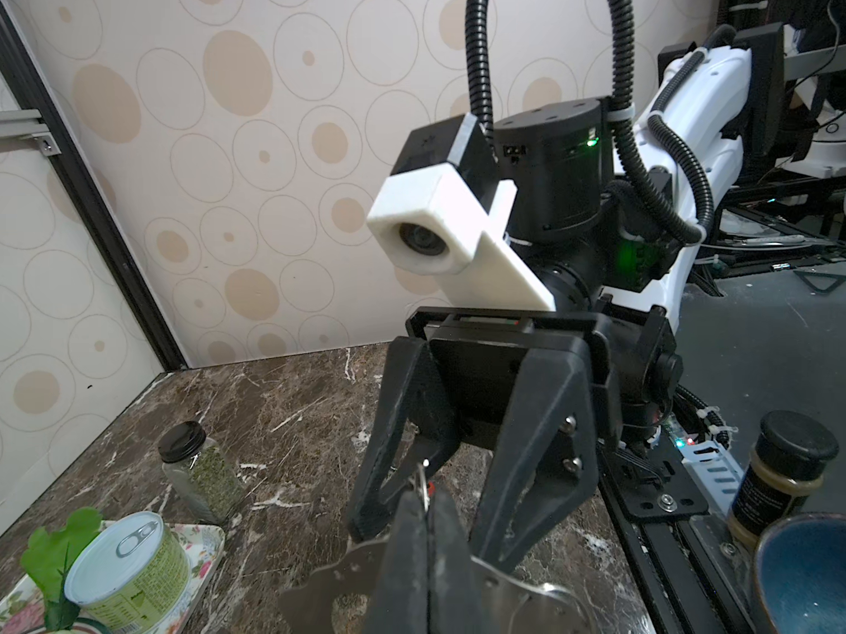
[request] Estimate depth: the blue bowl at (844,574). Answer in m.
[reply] 0.257
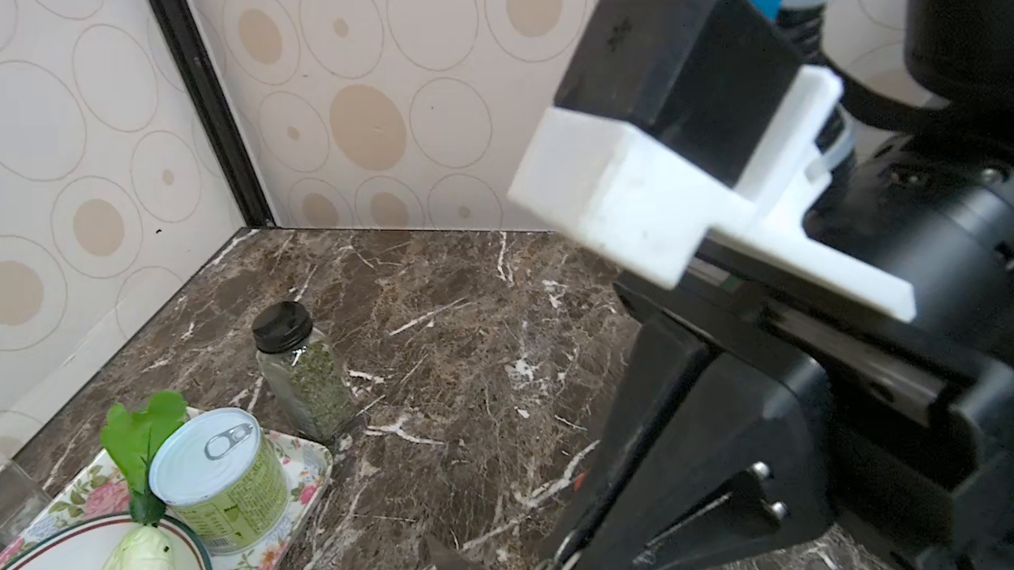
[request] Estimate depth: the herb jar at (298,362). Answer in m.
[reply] 0.399
